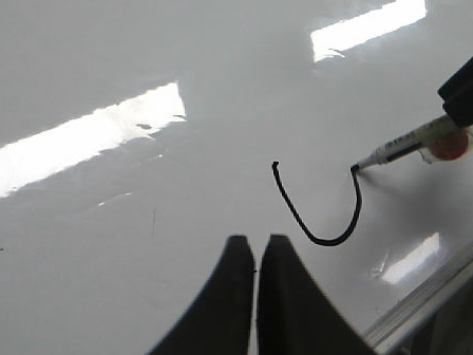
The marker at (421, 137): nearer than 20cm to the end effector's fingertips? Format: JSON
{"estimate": false}

